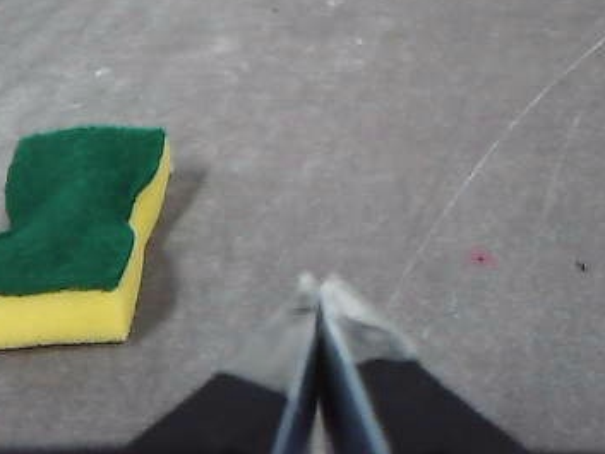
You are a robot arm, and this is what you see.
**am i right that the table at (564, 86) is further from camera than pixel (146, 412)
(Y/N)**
Y.

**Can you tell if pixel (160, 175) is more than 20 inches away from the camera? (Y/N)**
N.

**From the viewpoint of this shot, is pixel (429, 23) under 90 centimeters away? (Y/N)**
Y.

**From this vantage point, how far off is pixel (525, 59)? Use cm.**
Pixel (525, 59) sits about 42.7 centimeters away.

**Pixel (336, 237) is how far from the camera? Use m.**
I'd estimate 0.331 meters.

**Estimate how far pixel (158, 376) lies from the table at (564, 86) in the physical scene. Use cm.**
Straight line: 25.5 centimeters.

